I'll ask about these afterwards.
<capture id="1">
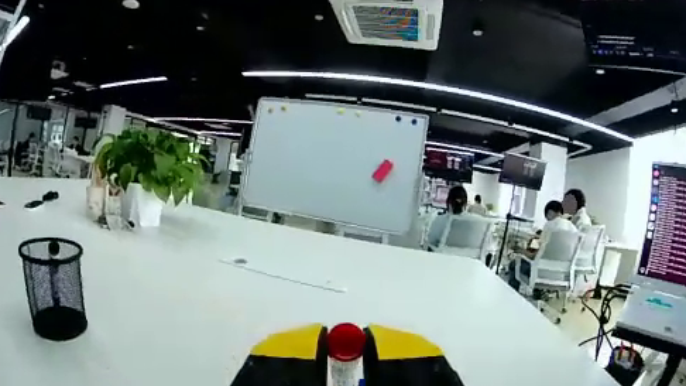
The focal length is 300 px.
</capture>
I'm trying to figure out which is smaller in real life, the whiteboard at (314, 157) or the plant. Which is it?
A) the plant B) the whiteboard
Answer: A) the plant
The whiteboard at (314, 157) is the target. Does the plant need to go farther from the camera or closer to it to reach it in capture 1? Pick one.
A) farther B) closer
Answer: A) farther
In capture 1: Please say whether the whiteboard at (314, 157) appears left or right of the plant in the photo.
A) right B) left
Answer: A) right
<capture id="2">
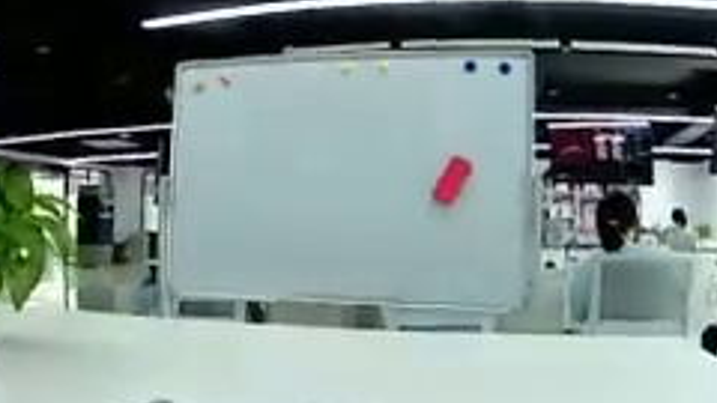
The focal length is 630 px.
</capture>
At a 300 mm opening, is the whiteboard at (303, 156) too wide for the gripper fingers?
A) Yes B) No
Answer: A) Yes
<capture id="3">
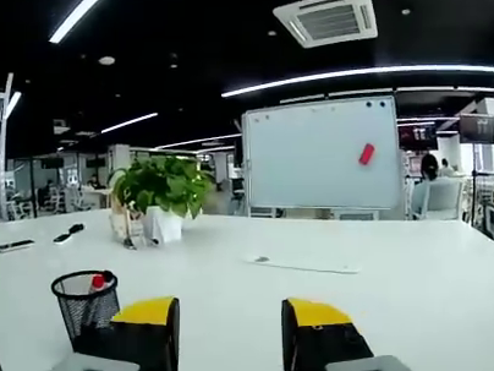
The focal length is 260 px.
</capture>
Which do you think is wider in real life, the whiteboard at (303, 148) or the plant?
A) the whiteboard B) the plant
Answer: A) the whiteboard
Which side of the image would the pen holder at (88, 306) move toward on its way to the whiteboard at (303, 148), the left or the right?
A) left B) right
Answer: B) right
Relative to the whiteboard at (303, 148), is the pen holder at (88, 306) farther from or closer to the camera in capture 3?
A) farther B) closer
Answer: B) closer
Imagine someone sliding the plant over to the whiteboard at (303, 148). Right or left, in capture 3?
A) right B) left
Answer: A) right
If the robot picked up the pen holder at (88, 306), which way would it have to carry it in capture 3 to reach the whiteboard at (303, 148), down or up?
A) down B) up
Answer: B) up
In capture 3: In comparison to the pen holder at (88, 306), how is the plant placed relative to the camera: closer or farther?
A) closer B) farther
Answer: B) farther
